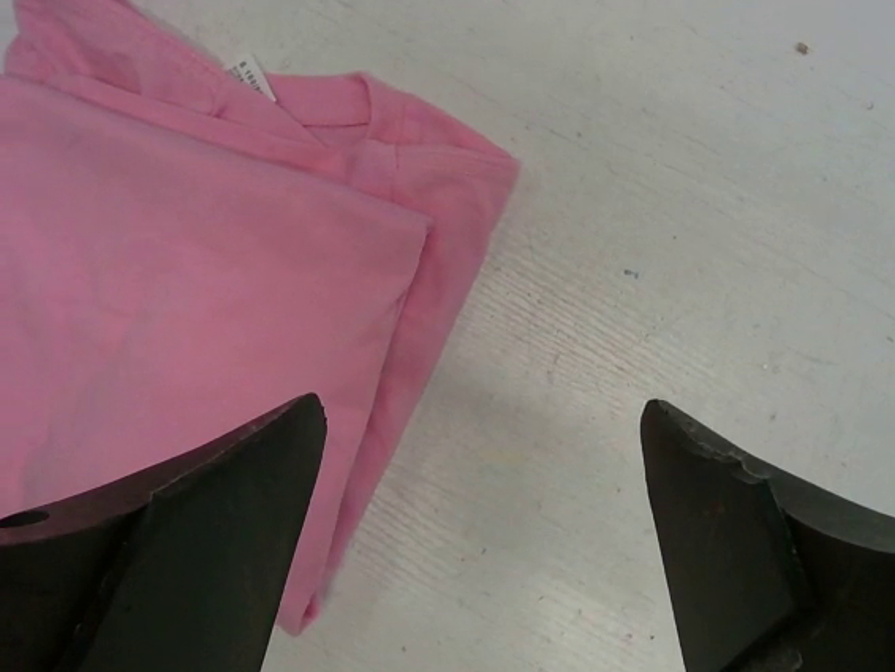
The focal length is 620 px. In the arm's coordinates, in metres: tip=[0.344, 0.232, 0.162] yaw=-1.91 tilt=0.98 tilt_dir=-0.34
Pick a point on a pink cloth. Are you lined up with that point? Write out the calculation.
Pink cloth: pixel (223, 250)
Going straight down, the gripper lands at: (491, 408)
Offset right in the picture ≈ -0.116 m
Offset up in the picture ≈ 0.067 m
Picture right, in the arm's axes = (cos(yaw), sin(yaw)) = (cos(-1.91), sin(-1.91)) = (-0.333, -0.943)
Picture up, in the arm's axes = (-sin(yaw), cos(yaw)) = (0.943, -0.333)
Move = offset right × picture right + offset up × picture up = -0.116 × (-0.333, -0.943) + 0.067 × (0.943, -0.333) = (0.102, 0.087) m
New position = tip + move = (0.344, 0.232) + (0.102, 0.087) = (0.446, 0.319) m
Distance to move = √(0.102² + 0.087²) = 0.134 m
Lined up (within 0.02 m)? 0.134 ≥ 0.02, so no
